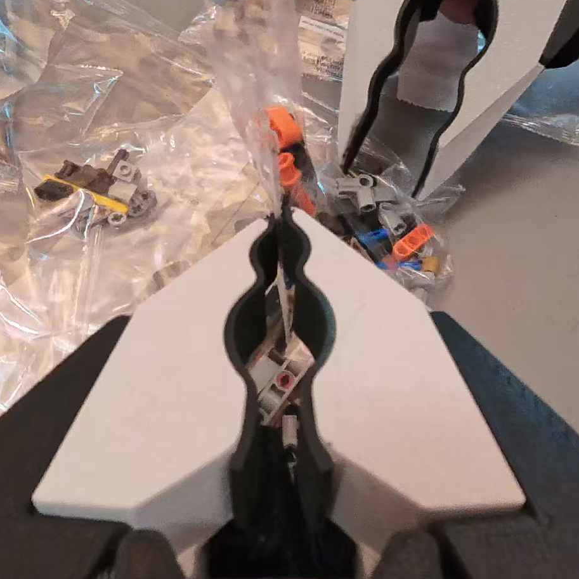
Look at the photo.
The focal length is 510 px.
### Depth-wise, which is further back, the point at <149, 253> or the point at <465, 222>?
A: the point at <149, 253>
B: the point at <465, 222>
B

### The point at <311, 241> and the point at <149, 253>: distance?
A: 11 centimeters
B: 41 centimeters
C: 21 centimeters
A

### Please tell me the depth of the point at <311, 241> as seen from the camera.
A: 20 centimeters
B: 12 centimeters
B

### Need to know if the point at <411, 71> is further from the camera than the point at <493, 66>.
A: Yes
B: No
A

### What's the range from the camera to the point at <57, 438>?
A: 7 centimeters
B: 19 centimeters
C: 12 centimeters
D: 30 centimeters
A

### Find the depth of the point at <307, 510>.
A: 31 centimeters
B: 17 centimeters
B

